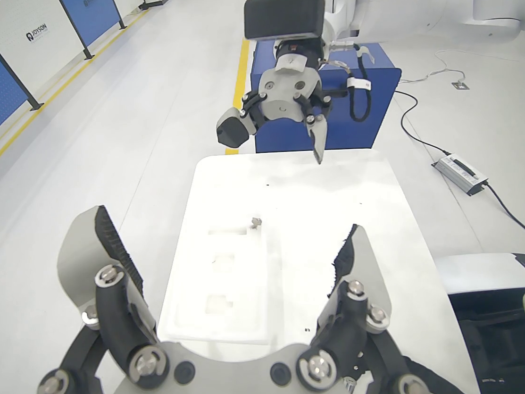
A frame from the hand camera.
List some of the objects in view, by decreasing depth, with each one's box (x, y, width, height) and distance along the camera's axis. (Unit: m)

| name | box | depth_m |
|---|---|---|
| silver power adapter | [432, 154, 56, 42] | 1.245 |
| small metal part | [95, 265, 29, 23] | 0.081 |
| small metal part | [81, 304, 19, 26] | 0.080 |
| small metal part | [128, 345, 39, 38] | 0.059 |
| small metal part | [174, 360, 21, 25] | 0.058 |
| small metal part | [270, 362, 22, 25] | 0.057 |
| small metal part | [298, 350, 39, 41] | 0.055 |

